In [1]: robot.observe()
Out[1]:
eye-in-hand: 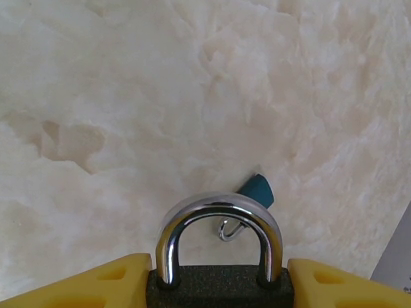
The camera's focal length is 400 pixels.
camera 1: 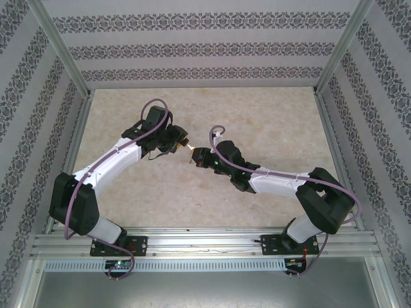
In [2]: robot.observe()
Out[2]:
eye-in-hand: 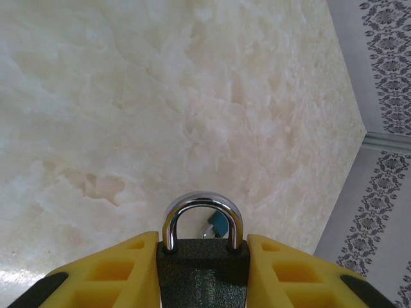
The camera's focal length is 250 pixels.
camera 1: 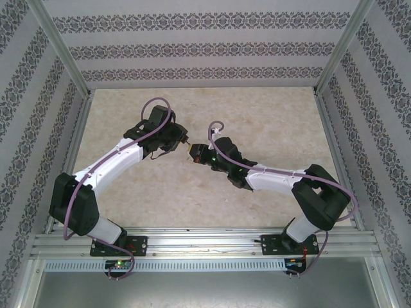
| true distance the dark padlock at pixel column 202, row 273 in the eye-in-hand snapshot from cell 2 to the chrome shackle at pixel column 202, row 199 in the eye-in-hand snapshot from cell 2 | 2.6 cm |
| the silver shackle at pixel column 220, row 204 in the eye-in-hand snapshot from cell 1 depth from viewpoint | 8.4 cm |
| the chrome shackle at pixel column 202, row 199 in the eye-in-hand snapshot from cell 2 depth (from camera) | 8.4 cm |
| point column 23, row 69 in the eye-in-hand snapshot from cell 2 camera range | 17.8 cm |
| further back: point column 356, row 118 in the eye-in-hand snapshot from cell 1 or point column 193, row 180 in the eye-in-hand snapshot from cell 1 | Point column 356, row 118 in the eye-in-hand snapshot from cell 1 |
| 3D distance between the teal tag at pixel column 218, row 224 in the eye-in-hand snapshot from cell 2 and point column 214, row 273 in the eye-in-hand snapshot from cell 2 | 26.3 cm |
